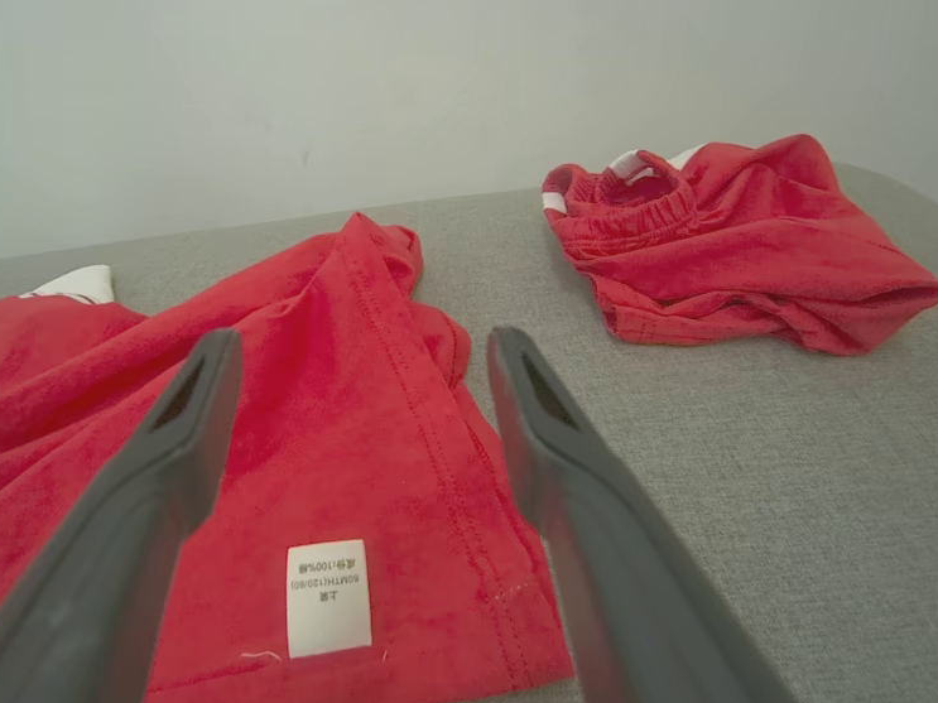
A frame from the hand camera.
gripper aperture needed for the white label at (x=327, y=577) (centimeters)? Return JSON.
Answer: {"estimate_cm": 2.4}
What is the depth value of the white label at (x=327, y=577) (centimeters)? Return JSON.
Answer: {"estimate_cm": 18.6}
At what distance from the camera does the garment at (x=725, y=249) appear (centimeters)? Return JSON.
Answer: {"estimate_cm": 26.3}
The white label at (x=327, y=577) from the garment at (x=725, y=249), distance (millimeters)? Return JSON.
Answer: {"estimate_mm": 206}
